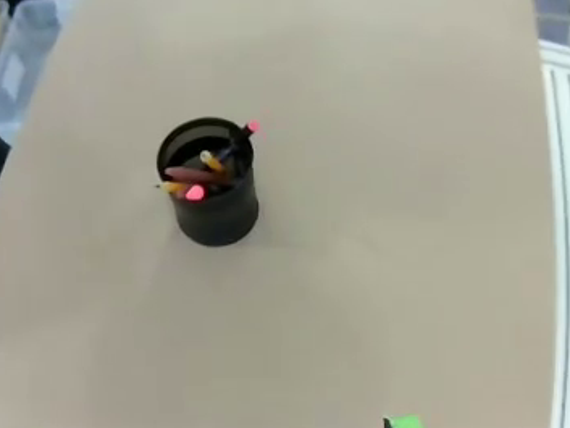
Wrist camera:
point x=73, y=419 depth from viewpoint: 0.493 m
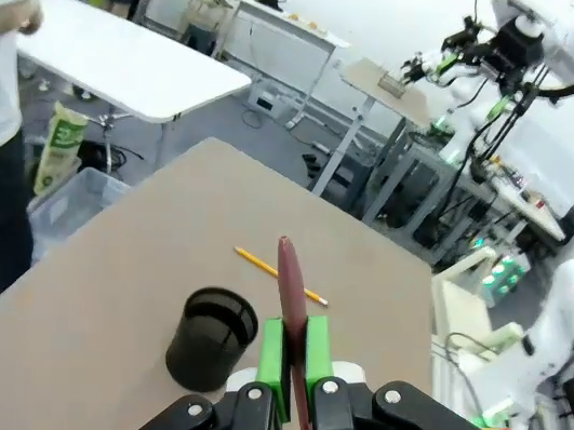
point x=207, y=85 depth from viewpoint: 1.111 m
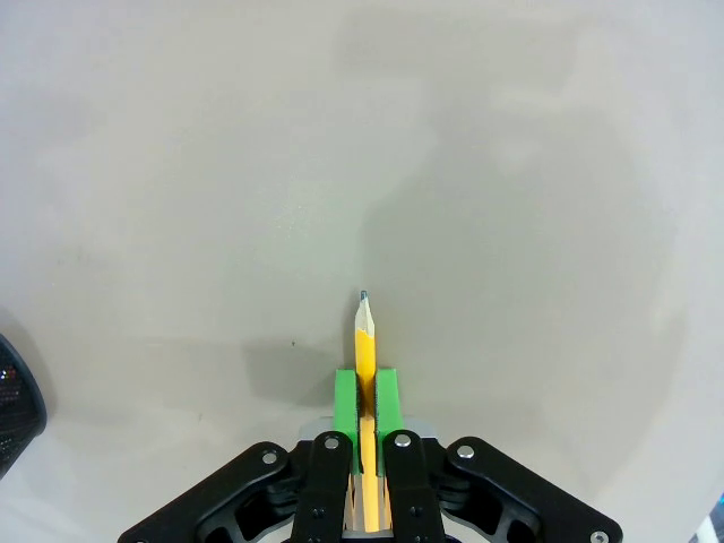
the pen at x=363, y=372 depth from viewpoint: 0.154 m
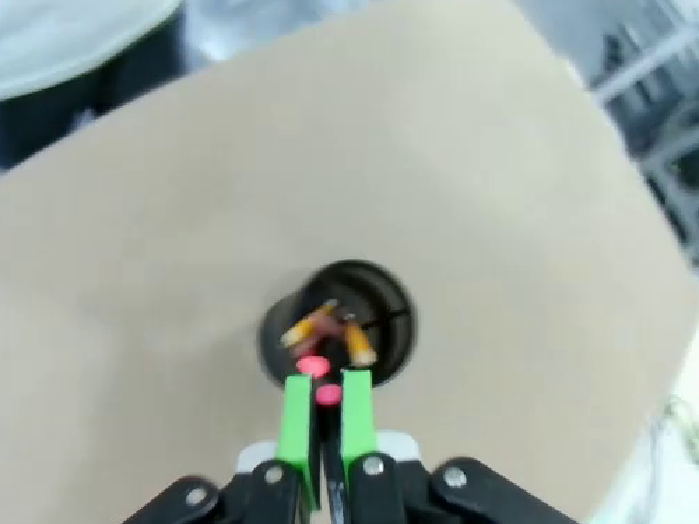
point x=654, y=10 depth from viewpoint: 2.860 m
